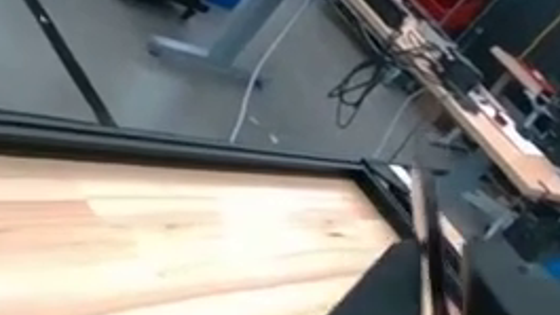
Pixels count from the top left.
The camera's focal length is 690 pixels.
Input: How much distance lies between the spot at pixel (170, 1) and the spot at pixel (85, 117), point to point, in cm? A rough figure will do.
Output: 125 centimetres
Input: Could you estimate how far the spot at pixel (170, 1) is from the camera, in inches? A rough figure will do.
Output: 133 inches
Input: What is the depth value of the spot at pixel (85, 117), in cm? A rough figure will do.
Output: 229 centimetres
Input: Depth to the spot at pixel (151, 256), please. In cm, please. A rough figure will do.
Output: 49 centimetres
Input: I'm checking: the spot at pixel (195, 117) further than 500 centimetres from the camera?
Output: No
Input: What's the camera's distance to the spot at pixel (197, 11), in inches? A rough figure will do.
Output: 140 inches
